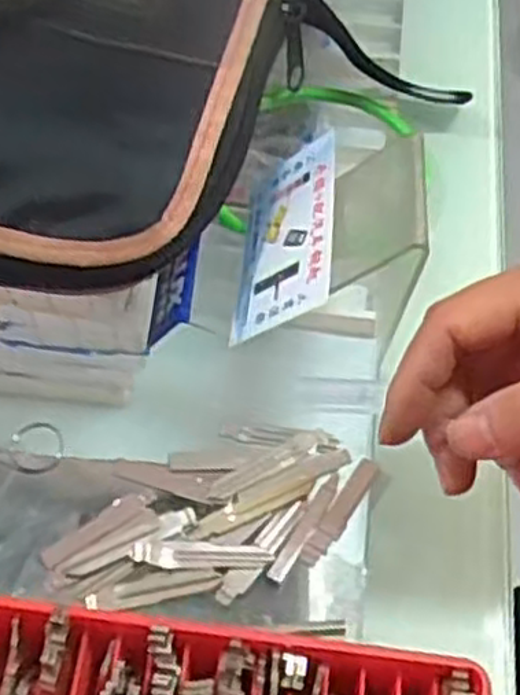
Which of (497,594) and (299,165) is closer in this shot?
(497,594)

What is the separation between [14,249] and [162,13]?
137 mm

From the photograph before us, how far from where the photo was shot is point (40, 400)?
0.690 metres

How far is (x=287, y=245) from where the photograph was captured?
0.376 metres

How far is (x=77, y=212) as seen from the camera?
0.359m

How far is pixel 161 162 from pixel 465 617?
21.3 centimetres

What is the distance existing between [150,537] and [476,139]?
262mm

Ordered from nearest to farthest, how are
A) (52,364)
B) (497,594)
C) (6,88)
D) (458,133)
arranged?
(497,594), (6,88), (458,133), (52,364)

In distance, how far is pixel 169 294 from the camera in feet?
1.272

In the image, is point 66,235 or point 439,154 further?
point 439,154

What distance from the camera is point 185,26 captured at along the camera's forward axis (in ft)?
1.337

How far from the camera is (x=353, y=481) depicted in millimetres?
358

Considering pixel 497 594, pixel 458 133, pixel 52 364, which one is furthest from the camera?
pixel 52 364

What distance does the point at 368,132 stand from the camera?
2.732 feet

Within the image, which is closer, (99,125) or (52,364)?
(99,125)

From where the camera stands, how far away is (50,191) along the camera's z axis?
0.361 meters

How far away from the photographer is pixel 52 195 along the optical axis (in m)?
0.361

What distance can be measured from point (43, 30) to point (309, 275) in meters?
0.162

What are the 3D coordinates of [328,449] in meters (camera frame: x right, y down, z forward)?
(0.027, 0.041, 0.364)

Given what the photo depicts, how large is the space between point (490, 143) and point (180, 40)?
0.167 metres

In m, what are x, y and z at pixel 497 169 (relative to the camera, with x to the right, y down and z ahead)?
(0.121, -0.091, 0.469)

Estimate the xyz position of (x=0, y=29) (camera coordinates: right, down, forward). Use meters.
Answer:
(-0.113, -0.139, 0.384)

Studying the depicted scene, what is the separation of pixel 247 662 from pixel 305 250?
0.525 ft
